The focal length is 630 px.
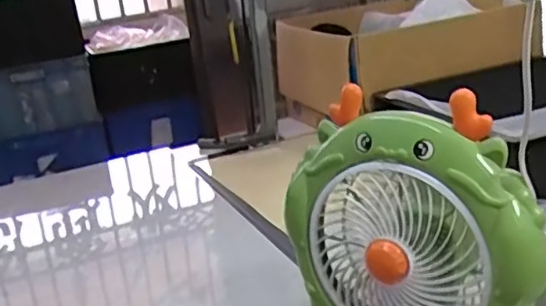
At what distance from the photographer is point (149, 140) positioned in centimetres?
251.1

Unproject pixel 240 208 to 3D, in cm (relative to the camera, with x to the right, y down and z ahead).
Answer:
(-5.6, 9.5, 107.7)

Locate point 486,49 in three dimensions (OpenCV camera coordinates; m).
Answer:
(0.468, -0.227, 1.370)

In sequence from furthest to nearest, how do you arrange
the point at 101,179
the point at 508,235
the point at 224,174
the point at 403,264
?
1. the point at 101,179
2. the point at 224,174
3. the point at 403,264
4. the point at 508,235

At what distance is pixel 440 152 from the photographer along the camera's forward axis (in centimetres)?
50.9

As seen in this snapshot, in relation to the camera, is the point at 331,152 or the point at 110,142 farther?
the point at 110,142

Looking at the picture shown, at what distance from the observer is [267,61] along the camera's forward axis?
4.156 ft

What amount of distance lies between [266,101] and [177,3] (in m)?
1.17

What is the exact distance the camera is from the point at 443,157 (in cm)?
50.8

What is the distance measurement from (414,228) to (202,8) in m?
1.45

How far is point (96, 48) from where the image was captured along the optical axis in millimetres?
2053

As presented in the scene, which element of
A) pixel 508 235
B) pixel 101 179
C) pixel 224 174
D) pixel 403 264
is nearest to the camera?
pixel 508 235

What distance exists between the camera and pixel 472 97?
49.8 cm

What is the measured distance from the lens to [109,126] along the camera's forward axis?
2353mm

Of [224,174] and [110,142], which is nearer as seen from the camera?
[224,174]

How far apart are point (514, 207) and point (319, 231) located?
189 millimetres

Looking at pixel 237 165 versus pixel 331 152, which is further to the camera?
pixel 237 165

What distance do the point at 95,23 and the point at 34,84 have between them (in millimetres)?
333

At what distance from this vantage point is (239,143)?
1.33 m

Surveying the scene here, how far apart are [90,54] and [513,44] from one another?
1.32 meters

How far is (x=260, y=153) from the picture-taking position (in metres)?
1.36

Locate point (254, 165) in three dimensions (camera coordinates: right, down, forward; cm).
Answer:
(-4.0, 2.8, 135.4)

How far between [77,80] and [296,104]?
100.6 centimetres
